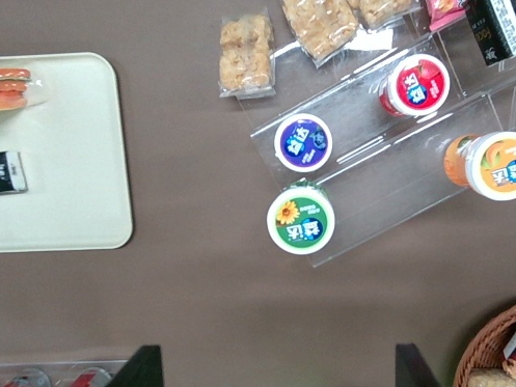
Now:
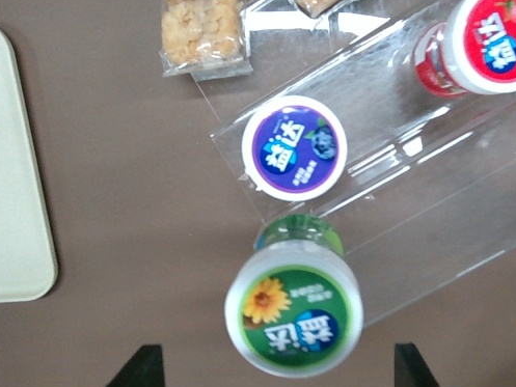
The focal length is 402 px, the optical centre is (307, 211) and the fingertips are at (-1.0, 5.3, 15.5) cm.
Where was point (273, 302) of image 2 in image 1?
[291, 213]
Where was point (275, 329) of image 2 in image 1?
[291, 227]
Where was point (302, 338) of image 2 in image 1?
[304, 233]
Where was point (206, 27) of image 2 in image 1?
[248, 67]
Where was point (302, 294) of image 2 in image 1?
[305, 209]
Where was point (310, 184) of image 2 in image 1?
[311, 162]
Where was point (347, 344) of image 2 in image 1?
[326, 236]
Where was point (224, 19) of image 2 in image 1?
[260, 62]
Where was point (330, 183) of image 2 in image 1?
[322, 162]
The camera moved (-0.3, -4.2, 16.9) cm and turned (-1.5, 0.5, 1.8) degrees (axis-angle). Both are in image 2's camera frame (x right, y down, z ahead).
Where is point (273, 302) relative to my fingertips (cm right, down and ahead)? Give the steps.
Match in image 1: (291, 213)
Lens distortion: small
Corrected for the turn = (291, 213) rotated by (1.5, -0.5, -1.8) degrees = (287, 203)
Shift in y = 203 − 302 = -99 px
Pixels from centre = 203 − 211 = -8 px
Depth = (focal length × move down − pixels from centre × move ahead) ÷ shift = (402 × (-4.2) − (-8) × 16.9) ÷ (-99) = (-1688.4 − (-135.2)) ÷ (-99) = -1553.2 ÷ (-99) = 15.7 cm
Right of the camera = (x − centre x) × depth ÷ focal length = (273 − 307) × 15.7 ÷ 402 = -1.3 cm
Down from the camera = (y − centre y) × depth ÷ focal length = (302 − 211) × 15.7 ÷ 402 = 3.6 cm
From the fingertips = (right, down, depth) − fingertips = (-1.3, 3.6, 15.7) − (-1.0, 5.3, 15.5) = (-0.3, -1.7, 0.2) cm
Between the fingers? maybe
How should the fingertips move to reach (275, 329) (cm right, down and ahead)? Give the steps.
Match in image 1: (291, 227)
Lens distortion: small
Corrected for the turn = (291, 227) rotated by (1.5, -0.5, -1.8) degrees = (288, 217)
Shift in y = 217 − 329 = -112 px
Pixels from centre = 217 − 211 = 6 px
Depth = (focal length × move down − pixels from centre × move ahead) ÷ shift = (402 × (-4.2) − 6 × 16.9) ÷ (-112) = (-1688.4 − 101.4) ÷ (-112) = -1789.8 ÷ (-112) = 16.0 cm
Right of the camera = (x − centre x) × depth ÷ focal length = (275 − 307) × 16.0 ÷ 402 = -1.3 cm
Down from the camera = (y − centre y) × depth ÷ focal length = (329 − 211) × 16.0 ÷ 402 = 4.7 cm
From the fingertips = (right, down, depth) − fingertips = (-1.3, 4.7, 16.0) − (-1.0, 5.3, 15.5) = (-0.3, -0.6, 0.5) cm
Between the fingers? maybe
